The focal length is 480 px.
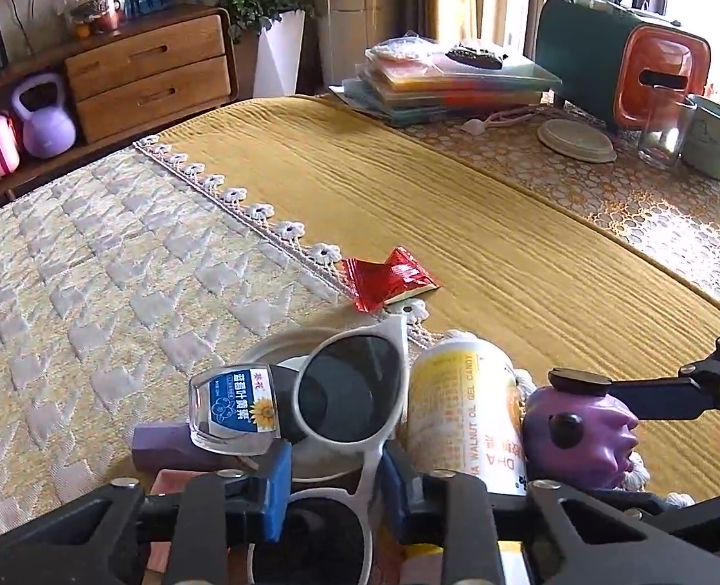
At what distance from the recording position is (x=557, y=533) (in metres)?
0.068

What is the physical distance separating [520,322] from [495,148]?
0.232 m

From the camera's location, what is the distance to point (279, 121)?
467 millimetres

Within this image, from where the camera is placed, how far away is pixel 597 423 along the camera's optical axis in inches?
5.99

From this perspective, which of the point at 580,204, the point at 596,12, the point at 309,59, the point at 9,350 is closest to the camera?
the point at 9,350

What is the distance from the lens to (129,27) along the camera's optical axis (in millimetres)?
1211

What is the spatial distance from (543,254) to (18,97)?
4.927 feet

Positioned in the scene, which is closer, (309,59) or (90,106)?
(90,106)

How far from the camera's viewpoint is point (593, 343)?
0.245 meters

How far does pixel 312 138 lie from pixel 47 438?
340 millimetres

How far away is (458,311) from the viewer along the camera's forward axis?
26.3cm

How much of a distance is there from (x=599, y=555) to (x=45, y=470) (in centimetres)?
23.0

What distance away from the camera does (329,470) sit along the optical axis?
0.497 feet

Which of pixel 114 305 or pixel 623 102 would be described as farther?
pixel 623 102

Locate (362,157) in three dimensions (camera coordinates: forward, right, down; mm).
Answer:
(403, 3, -116)

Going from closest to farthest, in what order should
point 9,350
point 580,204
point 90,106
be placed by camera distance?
1. point 9,350
2. point 580,204
3. point 90,106

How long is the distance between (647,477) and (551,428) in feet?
0.256

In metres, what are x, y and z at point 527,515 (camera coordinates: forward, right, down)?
(0.085, 0.034, 0.044)

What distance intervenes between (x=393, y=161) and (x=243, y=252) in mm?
161

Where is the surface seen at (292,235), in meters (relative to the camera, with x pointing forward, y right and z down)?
(0.313, -0.044, -0.038)

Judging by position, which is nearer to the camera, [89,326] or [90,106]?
[89,326]

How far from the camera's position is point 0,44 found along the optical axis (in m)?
1.097

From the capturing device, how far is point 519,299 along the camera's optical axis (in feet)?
0.891
